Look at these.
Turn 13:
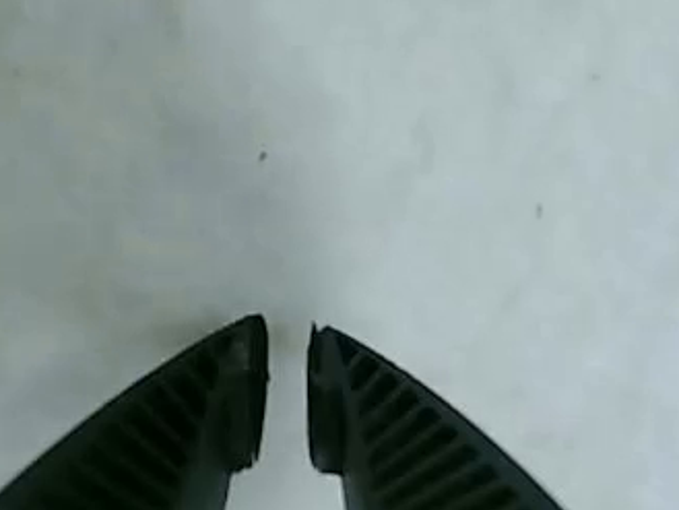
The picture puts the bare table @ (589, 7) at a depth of 5 inches.
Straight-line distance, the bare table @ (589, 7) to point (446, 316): 2 inches.
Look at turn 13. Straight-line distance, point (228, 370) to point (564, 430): 2 inches.
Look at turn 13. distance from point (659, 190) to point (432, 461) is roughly 2 inches
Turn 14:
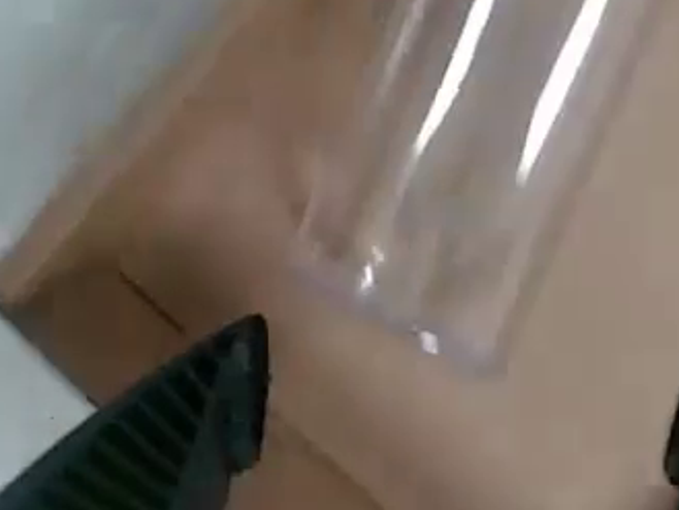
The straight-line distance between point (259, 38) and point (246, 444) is 3 inches.
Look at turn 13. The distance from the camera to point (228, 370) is 5 inches.
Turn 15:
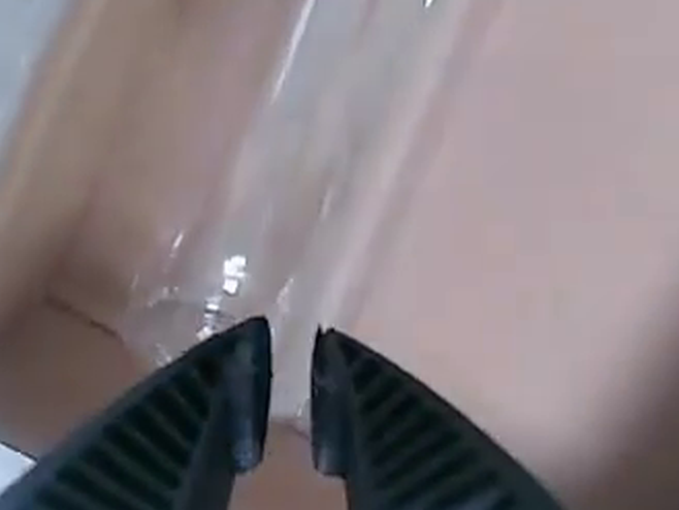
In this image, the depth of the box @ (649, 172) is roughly 7 inches.
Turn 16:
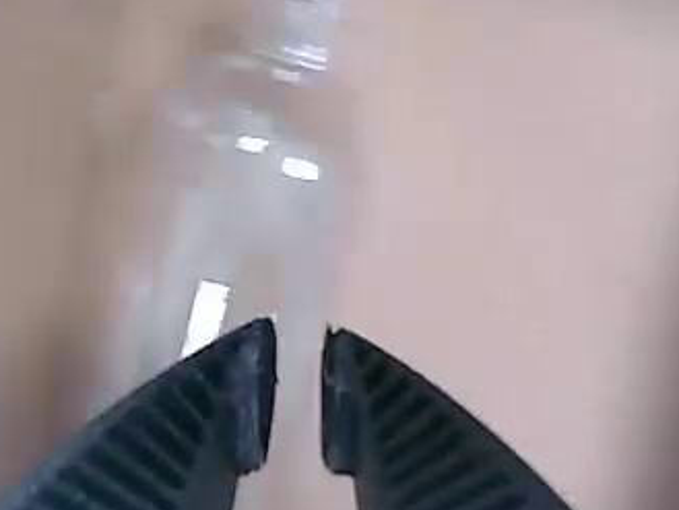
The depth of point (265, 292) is 7 inches.
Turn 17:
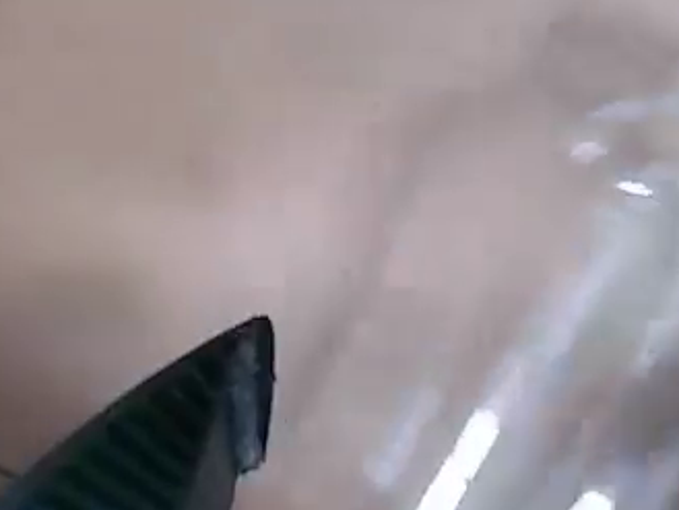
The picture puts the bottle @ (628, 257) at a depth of 6 inches.
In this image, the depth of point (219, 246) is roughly 6 inches.
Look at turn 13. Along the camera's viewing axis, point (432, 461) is 4 inches out.
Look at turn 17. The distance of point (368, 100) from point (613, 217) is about 2 inches.
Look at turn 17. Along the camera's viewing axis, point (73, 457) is 4 inches out.
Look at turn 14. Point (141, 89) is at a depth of 7 inches.
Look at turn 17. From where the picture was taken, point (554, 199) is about 6 inches away.
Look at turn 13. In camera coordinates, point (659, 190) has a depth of 5 inches.
